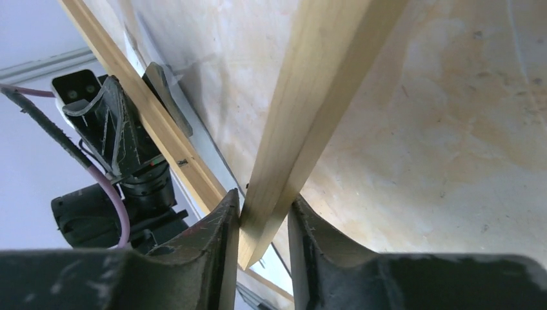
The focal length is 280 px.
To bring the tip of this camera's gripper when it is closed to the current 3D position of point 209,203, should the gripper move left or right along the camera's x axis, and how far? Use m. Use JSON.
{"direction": "left", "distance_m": 0.038}

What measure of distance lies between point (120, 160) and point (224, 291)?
0.179 m

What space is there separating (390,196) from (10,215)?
83.0cm

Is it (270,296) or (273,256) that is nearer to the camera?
(273,256)

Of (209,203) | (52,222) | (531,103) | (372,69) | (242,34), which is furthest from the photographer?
(52,222)

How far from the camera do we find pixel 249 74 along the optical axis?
0.580 ft

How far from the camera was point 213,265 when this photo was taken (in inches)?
2.82

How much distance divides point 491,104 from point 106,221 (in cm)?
34.4

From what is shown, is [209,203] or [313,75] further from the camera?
[209,203]

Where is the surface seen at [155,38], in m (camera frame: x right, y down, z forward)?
(-0.126, -0.126, 0.294)

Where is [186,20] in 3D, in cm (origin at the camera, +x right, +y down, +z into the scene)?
(-6.7, -10.5, 21.3)

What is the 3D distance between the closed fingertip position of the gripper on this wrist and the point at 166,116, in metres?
0.113

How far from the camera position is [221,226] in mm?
93

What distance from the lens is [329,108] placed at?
0.253 ft

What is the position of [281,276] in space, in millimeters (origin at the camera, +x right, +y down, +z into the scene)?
(10, 146, 342)

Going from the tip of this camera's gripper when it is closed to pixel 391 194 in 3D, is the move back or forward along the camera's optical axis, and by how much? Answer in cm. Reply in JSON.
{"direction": "back", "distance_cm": 2.1}

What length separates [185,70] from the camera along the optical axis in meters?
0.267

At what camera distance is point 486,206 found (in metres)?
0.094

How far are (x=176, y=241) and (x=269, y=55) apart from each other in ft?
0.356

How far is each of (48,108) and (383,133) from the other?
2.823ft

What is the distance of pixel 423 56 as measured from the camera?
87 mm

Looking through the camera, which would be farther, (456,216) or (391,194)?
(391,194)

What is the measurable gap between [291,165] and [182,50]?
0.201m

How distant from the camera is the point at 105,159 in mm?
235

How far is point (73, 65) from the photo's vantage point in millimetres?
735

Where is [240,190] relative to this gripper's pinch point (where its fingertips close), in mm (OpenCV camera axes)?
(-33, 18, 166)

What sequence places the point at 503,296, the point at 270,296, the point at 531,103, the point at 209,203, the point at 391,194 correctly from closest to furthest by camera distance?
the point at 503,296 < the point at 531,103 < the point at 391,194 < the point at 209,203 < the point at 270,296
